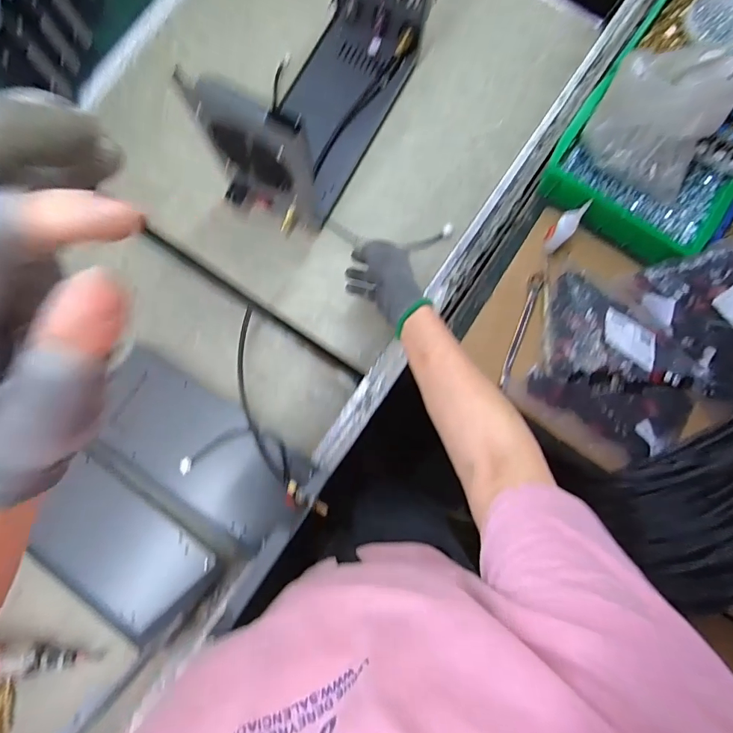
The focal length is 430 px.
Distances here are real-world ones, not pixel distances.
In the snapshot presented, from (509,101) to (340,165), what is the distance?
1.053ft

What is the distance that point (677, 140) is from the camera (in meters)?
0.597

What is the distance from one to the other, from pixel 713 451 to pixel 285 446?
0.629 m

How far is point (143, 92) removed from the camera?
2.395ft

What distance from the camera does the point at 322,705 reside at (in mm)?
242

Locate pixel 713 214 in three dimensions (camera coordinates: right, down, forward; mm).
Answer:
(530, -232, 662)

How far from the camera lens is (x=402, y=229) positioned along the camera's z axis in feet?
2.304

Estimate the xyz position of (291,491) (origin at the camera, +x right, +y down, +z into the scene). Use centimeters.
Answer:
(-10.7, 17.7, 61.5)

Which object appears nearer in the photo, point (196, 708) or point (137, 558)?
point (196, 708)

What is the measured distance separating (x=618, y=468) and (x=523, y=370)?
0.196m

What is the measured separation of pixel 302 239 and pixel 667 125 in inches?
20.77

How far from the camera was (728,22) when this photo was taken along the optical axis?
714 millimetres

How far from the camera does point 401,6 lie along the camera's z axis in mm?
678

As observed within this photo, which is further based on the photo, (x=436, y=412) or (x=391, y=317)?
(x=391, y=317)

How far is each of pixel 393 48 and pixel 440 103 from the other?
4.59 inches

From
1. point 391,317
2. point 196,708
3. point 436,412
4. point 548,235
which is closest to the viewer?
point 196,708

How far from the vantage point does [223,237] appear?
2.249ft

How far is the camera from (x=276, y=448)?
62.7cm

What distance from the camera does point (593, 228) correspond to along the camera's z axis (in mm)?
719

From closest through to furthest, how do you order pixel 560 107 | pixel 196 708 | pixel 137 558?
pixel 196 708, pixel 137 558, pixel 560 107

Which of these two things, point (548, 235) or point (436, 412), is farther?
point (548, 235)

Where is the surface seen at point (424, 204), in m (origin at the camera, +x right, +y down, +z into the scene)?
(0.096, -0.268, 0.714)

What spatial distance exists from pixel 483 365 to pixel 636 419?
22.7 cm
